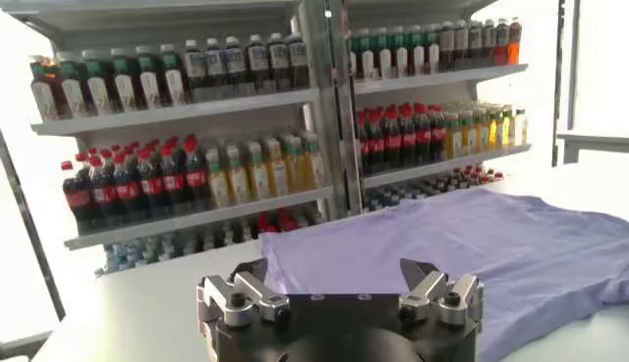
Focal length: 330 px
The picture puts point <504, 322> at a depth of 34.7 cm.
Along the camera's viewing axis, point <427, 36> is 129.3 cm out.
Taking depth into account, point <389, 164> and point <427, 36> are 53.3 cm apart.
From point <170, 346> to point <195, 119> it is 113.3 cm.
The camera sees point <195, 119> at a depth of 135.5 cm.
